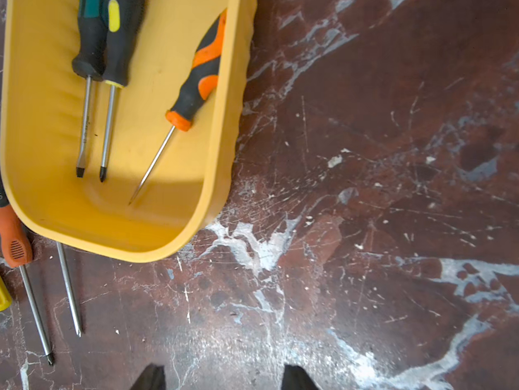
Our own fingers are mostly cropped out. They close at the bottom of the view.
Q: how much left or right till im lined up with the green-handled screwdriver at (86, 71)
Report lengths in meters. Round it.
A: 0.11 meters left, roughly.
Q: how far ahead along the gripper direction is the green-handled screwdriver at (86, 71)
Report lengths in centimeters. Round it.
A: 18 centimeters more.
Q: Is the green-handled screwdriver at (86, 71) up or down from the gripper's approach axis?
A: The gripper should go up.
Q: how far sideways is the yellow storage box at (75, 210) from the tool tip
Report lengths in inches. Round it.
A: Looks like 5 inches left.
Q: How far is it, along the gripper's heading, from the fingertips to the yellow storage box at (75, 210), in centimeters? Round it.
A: About 14 centimeters, forward only.
